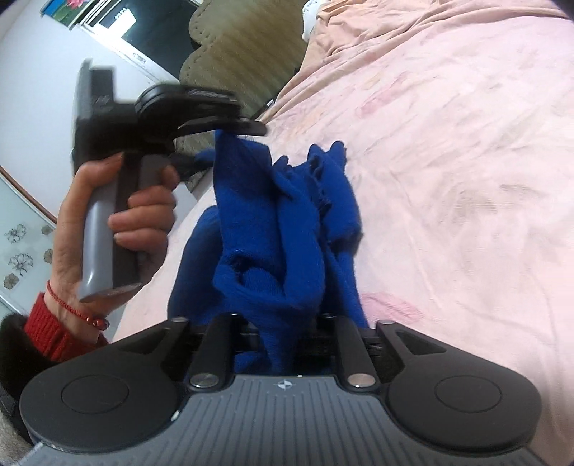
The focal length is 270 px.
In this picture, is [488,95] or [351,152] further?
[351,152]

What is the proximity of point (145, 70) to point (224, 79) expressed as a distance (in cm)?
51.2

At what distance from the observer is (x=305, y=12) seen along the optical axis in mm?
617

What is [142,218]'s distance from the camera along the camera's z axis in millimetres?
175

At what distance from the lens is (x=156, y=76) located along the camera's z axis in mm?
1235

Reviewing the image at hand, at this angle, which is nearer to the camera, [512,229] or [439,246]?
[512,229]

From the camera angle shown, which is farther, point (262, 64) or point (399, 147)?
point (262, 64)

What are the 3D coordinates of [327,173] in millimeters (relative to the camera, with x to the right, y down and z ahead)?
(34, -52, 202)

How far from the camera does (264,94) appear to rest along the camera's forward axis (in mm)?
1381

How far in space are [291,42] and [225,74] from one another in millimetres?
454

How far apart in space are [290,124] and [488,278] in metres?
0.465

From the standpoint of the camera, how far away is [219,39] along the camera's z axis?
1177mm

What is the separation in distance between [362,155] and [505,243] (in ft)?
0.512

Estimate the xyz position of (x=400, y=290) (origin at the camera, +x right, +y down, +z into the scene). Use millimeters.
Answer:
(56, 25, 118)

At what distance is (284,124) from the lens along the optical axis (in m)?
0.523

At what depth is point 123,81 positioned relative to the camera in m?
1.175

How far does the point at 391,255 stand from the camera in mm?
135

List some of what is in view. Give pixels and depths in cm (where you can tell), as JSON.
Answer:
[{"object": "bed", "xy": [448, 151], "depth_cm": 13.7}, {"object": "blue sweater", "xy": [287, 222]}]
